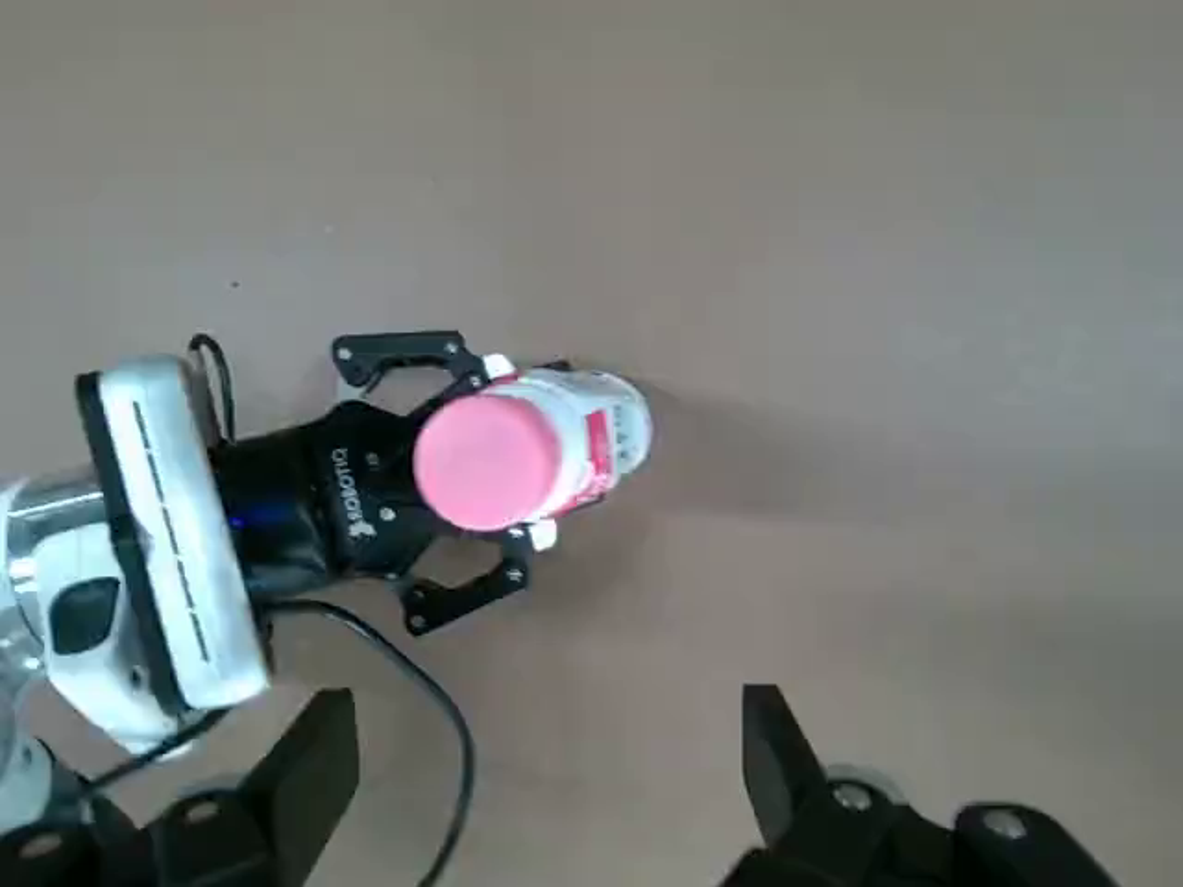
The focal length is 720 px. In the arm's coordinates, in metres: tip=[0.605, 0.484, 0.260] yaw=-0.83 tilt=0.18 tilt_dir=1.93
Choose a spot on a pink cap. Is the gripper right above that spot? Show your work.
Pink cap: at (487, 451)
Spot straight below the gripper: (657, 521)
Gap right in the picture ≈ -0.031 m
Gap up in the picture ≈ 0.050 m
Picture right, in the arm's axes = (cos(yaw), sin(yaw)) = (cos(-0.83), sin(-0.83)) = (0.675, -0.738)
Picture up, in the arm's axes = (-sin(yaw), cos(yaw)) = (0.738, 0.675)
Move = gap right × picture right + gap up × picture up = -0.031 × (0.675, -0.738) + 0.050 × (0.738, 0.675) = (0.016, 0.057) m
New position = tip + move = (0.605, 0.484) + (0.016, 0.057) = (0.621, 0.541) m
Distance to move = √(0.016² + 0.057²) = 0.059 m
Lined up (within 0.02 m)? 0.059 ≥ 0.02, so no
